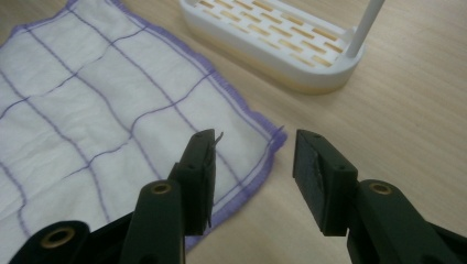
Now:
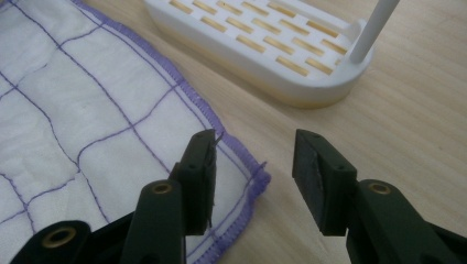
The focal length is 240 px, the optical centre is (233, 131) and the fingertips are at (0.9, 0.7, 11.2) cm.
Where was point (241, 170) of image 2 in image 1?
[263, 135]
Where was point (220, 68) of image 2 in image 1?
[243, 63]
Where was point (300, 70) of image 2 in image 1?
[307, 64]
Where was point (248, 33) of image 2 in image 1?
[266, 36]
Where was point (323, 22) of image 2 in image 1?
[325, 29]
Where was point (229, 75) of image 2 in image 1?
[251, 68]
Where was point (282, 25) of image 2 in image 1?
[293, 31]
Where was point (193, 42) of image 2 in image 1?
[222, 42]
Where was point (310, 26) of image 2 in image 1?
[314, 32]
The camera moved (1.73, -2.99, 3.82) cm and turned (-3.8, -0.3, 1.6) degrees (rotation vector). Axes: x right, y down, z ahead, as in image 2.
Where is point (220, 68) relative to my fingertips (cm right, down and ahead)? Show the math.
Match in image 1: (243, 63)
Lens distortion: small
Corrected for the turn = (243, 63) rotated by (3.8, 0.3, -1.6) degrees = (242, 45)
Parallax in y = 45 - 68 = -23 px
Pixels from centre = 45 - 131 = -86 px
Depth = (focal length * move down - pixels from centre * move ahead) / parallax = (240 * (-2.99) - (-86) * 3.82) / (-23) = (-717.6 - (-328.52)) / (-23) = -389.08 / (-23) = 16.9 cm
Right of the camera = (x - centre x) * depth / focal length = (220 - 233) * 16.9 / 240 = -0.9 cm
Down from the camera = (y - centre y) * depth / focal length = (68 - 131) * 16.9 / 240 = -4.4 cm
Offset = (right, down, depth) - fingertips = (-0.9, -4.4, 16.9) - (0.9, 0.7, 11.2) = (-1.8, -5.1, 5.7) cm
If I closed now, would that point be between the fingertips? no
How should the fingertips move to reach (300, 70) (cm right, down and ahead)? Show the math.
Match in image 1: (307, 64)
Lens distortion: small
Corrected for the turn = (307, 64) rotated by (3.8, 0.3, -1.6) degrees = (308, 44)
Parallax in y = 44 - 70 = -26 px
Pixels from centre = 44 - 131 = -87 px
Depth = (focal length * move down - pixels from centre * move ahead) / parallax = (240 * (-2.99) - (-87) * 3.82) / (-26) = (-717.6 - (-332.34)) / (-26) = -385.26 / (-26) = 14.8 cm
Right of the camera = (x - centre x) * depth / focal length = (300 - 233) * 14.8 / 240 = 4.1 cm
Down from the camera = (y - centre y) * depth / focal length = (70 - 131) * 14.8 / 240 = -3.8 cm
Offset = (right, down, depth) - fingertips = (4.1, -3.8, 14.8) - (0.9, 0.7, 11.2) = (3.2, -4.5, 3.6) cm
If I closed now, would that point be between the fingertips? no
